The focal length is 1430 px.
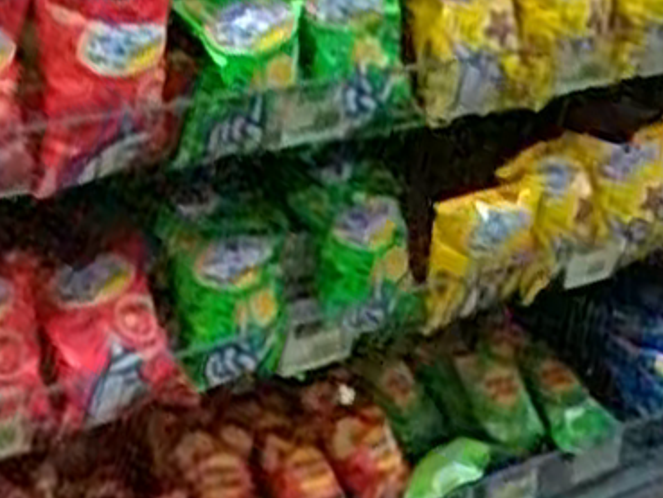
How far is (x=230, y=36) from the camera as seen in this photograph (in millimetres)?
1533

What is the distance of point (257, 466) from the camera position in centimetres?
201.6

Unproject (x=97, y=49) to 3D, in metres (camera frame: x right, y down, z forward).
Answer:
(-0.232, -0.199, 1.436)

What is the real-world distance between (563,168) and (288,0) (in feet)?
1.620

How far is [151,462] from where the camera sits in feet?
6.309

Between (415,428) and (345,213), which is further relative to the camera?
(415,428)

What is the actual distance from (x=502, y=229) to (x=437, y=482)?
1.479 feet

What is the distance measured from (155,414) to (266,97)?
0.614m

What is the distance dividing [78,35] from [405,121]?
0.449 meters

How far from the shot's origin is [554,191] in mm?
1866

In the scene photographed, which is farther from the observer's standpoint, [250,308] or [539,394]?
[539,394]

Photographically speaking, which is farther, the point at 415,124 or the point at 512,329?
the point at 512,329

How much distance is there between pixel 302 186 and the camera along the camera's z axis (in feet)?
6.152

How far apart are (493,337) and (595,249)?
0.328 metres

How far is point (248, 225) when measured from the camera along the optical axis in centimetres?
165.0

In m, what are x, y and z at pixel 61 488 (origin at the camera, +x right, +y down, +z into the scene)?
(-0.343, 0.305, 1.847)

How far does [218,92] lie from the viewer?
153.1cm

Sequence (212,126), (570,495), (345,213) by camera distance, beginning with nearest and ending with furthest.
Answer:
1. (212,126)
2. (345,213)
3. (570,495)

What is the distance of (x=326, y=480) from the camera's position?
196.0 centimetres

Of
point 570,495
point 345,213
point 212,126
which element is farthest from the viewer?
point 570,495

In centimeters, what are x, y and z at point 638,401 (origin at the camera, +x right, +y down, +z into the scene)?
(48.6, 24.2, 223.8)

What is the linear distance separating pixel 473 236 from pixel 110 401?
1.628ft

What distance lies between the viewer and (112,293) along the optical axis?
63.75 inches
